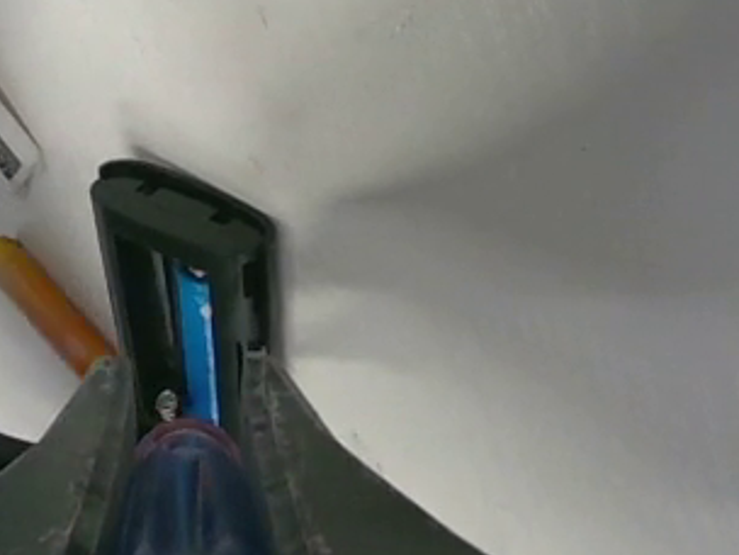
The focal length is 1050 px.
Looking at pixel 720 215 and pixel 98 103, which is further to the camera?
pixel 98 103

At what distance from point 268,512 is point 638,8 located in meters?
0.065

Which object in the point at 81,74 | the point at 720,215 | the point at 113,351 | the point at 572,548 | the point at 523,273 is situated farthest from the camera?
the point at 113,351

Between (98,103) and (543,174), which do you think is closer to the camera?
(543,174)

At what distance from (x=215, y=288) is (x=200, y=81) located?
0.035 metres

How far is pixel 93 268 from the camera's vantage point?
22.5cm

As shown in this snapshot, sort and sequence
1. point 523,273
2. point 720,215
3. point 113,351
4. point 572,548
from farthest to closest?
point 113,351
point 572,548
point 523,273
point 720,215

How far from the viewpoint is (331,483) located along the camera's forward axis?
0.097 m

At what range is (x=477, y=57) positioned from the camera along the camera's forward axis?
0.130 metres

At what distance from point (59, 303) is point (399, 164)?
120mm

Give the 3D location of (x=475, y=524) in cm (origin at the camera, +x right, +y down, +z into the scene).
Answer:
(1.6, 4.0, 17.6)

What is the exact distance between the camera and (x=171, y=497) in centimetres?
10.0

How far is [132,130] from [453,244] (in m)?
0.072

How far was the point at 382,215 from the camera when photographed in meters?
0.155

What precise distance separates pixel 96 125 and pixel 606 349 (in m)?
0.107

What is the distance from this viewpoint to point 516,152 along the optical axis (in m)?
0.134

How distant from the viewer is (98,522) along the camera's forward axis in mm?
85

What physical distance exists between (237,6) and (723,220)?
0.075 metres

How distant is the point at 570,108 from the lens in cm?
12.5

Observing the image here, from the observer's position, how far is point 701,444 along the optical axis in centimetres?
13.7

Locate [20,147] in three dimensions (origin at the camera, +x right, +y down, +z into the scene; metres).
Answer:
(-0.075, -0.028, 0.218)

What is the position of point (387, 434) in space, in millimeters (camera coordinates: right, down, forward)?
(2, 26, 181)

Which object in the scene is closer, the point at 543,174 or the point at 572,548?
the point at 543,174
